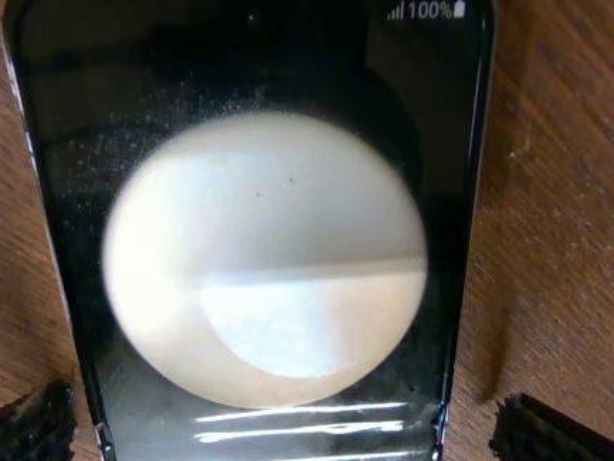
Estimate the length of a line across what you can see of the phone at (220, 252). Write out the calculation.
Physical size ≈ 7.3 cm
Edges: (54, 252), (467, 252)
Size in pixels = 467 − 54 = 413 px
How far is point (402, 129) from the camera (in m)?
0.075
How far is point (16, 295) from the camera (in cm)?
8.7
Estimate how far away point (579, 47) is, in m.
0.076
